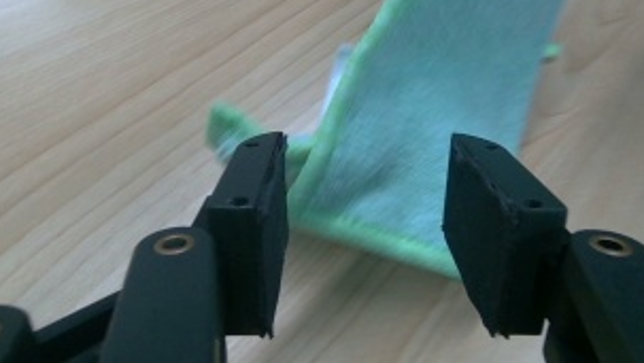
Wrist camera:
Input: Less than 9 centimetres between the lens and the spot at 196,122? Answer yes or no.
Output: No.
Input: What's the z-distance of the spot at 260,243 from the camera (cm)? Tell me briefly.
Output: 7.6 centimetres from the camera.
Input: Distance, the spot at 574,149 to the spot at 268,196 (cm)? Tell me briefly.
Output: It comes to 18.3 centimetres.
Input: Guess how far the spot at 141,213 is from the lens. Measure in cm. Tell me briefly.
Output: The depth is 16.3 centimetres.
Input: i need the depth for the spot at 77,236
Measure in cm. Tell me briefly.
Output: Roughly 15.6 centimetres.
